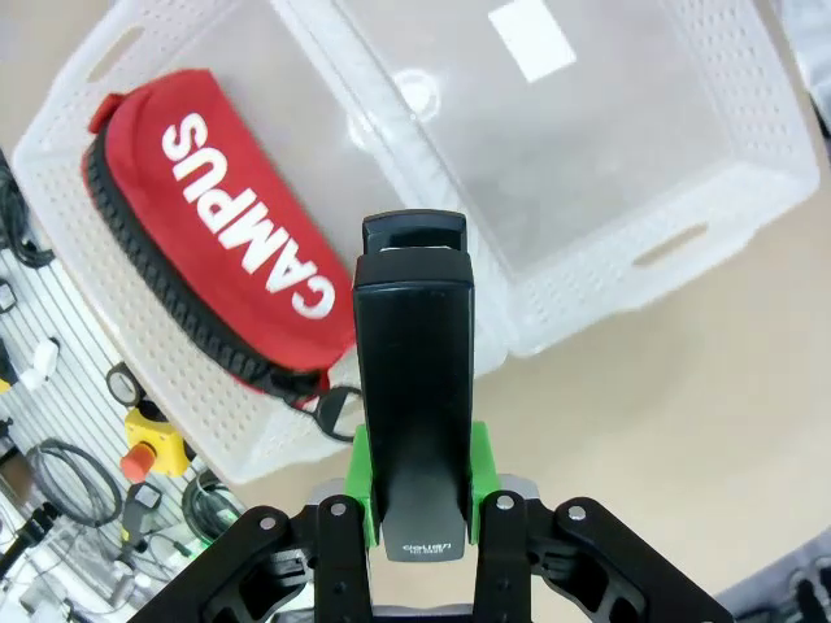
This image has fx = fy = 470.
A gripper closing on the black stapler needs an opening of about 1.0 inches.
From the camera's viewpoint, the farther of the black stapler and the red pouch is the red pouch.
